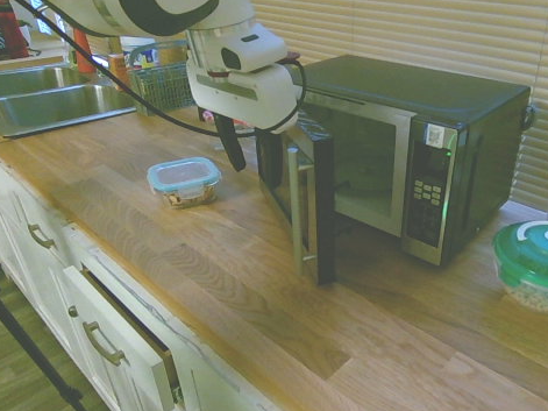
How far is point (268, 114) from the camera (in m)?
0.560
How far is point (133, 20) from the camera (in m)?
0.452
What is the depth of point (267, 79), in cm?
53.6
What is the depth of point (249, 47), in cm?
52.9
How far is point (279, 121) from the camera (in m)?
0.558
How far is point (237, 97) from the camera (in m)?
0.591
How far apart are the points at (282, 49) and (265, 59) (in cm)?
2.8
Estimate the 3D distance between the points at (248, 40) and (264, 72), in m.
0.043
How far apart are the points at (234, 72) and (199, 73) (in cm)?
11.1
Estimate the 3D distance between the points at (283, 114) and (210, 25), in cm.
12.9
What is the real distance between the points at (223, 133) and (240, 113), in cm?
8.4
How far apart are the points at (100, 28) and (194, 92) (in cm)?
17.2
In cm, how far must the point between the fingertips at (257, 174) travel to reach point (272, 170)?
5.8
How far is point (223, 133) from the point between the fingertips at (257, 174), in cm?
7.7
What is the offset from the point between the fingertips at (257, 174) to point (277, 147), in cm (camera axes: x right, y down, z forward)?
3.8, -3.1, -6.5
